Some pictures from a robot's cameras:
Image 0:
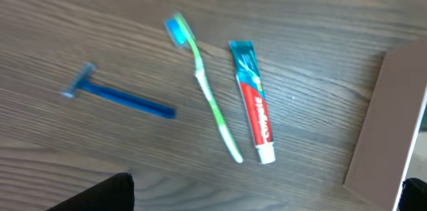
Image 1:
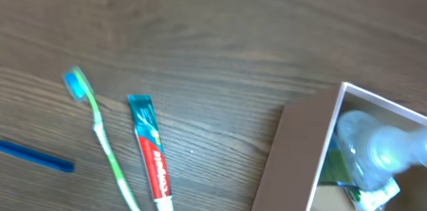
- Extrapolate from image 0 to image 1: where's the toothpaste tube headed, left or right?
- Left.
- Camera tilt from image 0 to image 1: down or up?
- Up.
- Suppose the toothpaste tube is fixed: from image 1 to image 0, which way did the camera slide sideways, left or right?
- Left.
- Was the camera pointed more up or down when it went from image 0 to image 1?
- Up.
